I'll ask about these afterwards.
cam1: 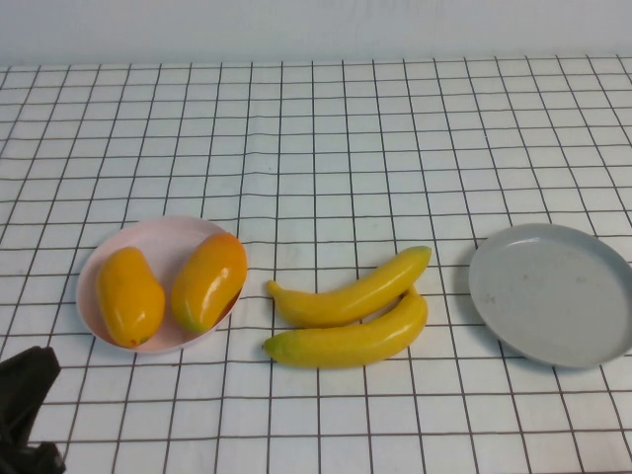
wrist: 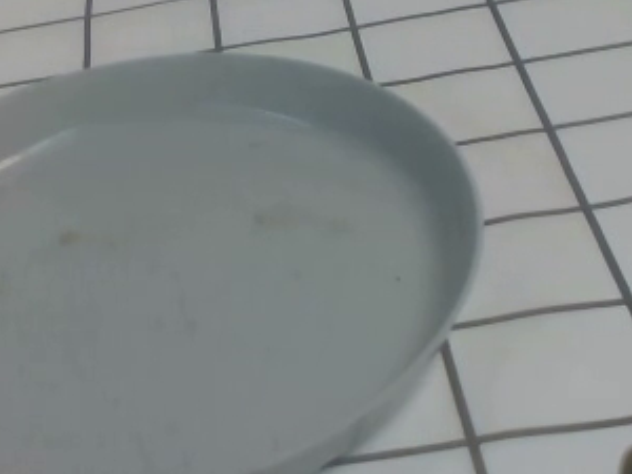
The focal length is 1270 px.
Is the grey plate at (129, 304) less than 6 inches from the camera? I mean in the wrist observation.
no
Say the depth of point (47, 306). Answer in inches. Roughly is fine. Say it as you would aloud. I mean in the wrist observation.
fourteen inches
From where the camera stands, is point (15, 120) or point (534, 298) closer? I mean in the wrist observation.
point (534, 298)
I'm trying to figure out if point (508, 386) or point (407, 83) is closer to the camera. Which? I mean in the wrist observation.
point (508, 386)
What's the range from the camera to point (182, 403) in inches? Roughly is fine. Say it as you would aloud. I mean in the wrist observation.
thirteen inches
